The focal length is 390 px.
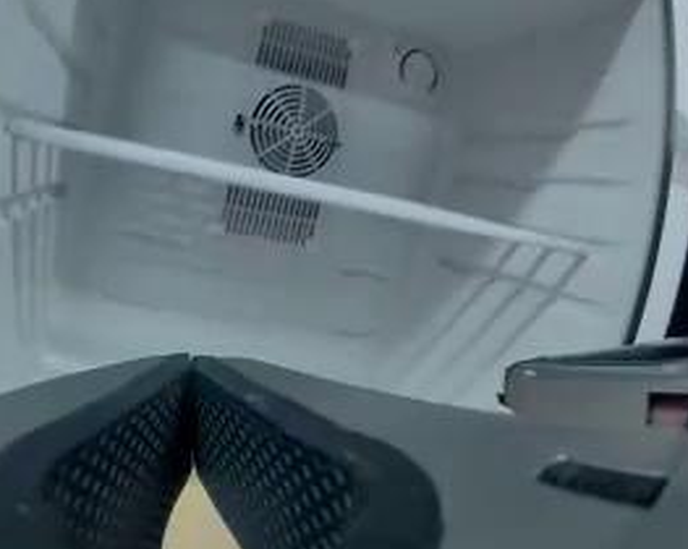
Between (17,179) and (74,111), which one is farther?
(74,111)

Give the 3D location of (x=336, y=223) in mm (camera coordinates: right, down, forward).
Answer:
(-6, -47, 378)

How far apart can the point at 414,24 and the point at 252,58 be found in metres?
0.164

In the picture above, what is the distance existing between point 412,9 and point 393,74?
6.5 cm

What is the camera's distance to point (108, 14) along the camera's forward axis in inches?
7.81

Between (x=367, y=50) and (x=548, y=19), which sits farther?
(x=367, y=50)

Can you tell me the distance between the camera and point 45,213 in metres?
0.191

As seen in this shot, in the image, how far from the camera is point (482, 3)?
0.946 feet

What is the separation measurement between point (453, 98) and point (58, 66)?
1.205 ft

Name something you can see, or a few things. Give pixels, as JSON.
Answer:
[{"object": "wire shelf", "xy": [281, 181]}]

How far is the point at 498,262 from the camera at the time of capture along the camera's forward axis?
14.00 inches

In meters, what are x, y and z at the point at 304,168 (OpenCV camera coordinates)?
(-0.031, -0.090, 0.337)

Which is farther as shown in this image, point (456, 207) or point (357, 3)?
point (456, 207)

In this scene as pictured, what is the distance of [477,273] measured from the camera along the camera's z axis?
0.374 meters

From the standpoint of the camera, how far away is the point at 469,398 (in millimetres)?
365

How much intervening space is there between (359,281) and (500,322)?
0.437 ft

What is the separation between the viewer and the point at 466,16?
31.4 cm

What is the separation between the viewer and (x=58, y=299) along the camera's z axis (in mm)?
279
